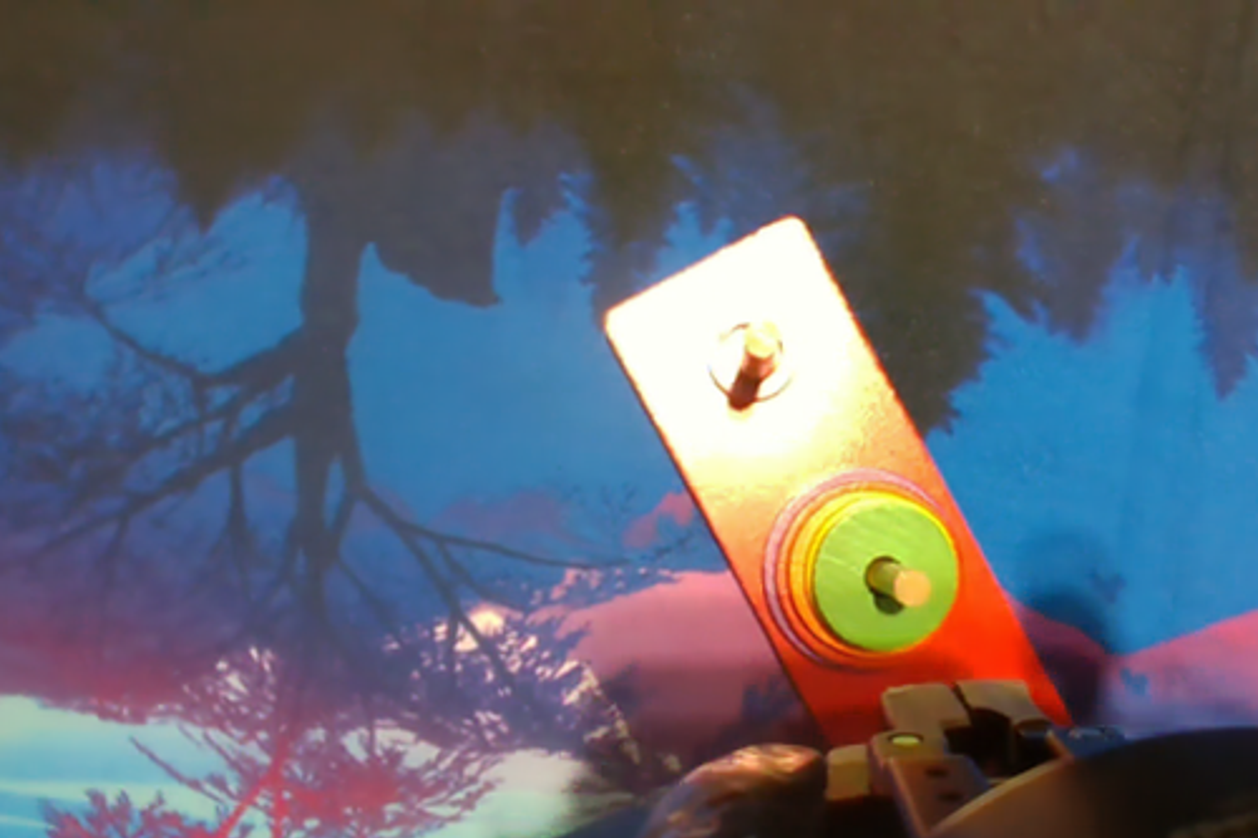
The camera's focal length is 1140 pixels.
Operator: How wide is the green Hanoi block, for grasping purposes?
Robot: Probably around 3.3 centimetres.
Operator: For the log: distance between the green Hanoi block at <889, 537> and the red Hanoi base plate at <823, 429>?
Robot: About 4.7 centimetres, straight-line.
